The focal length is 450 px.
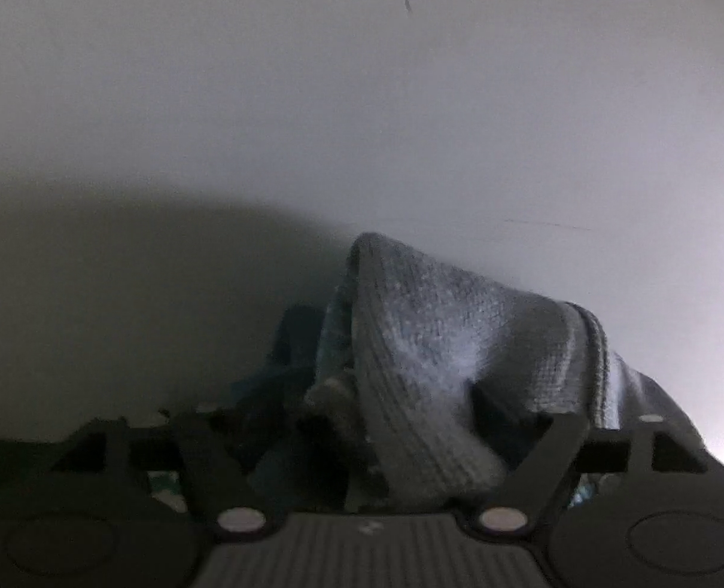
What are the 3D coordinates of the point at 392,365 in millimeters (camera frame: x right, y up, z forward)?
(8, -18, 114)

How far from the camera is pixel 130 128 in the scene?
0.453 feet

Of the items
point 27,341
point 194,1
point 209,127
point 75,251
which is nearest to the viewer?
point 194,1

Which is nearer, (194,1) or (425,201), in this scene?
(194,1)

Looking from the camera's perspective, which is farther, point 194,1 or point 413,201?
point 413,201

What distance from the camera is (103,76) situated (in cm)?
12.4

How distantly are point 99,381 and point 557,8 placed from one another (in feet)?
0.925

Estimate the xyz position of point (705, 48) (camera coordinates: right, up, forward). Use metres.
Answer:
(0.157, 0.112, 0.134)

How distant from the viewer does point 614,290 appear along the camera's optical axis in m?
0.220

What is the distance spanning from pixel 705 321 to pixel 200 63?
1.143ft

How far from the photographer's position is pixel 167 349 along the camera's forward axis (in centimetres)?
20.6

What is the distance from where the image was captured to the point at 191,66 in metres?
0.129

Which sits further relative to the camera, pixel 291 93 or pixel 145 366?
pixel 145 366

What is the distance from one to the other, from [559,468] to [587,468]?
1.5 cm

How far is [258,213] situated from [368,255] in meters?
0.059

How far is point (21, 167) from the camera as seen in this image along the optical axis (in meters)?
0.137

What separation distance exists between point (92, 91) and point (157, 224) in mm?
60

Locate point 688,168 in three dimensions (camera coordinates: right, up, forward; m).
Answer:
(0.165, 0.063, 0.174)

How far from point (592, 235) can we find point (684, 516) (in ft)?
0.551

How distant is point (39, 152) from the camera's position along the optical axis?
0.135 metres

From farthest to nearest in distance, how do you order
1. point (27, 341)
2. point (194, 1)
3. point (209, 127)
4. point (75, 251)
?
1. point (27, 341)
2. point (75, 251)
3. point (209, 127)
4. point (194, 1)

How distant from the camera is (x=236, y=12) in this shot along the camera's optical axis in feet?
0.393

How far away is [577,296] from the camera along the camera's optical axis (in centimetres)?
21.8
